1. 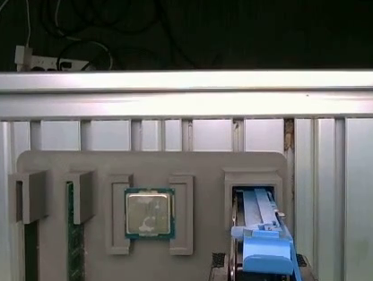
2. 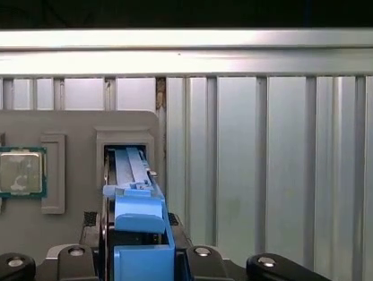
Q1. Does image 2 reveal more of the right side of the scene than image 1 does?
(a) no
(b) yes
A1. (b)

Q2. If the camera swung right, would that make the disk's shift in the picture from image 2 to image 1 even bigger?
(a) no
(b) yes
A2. (a)

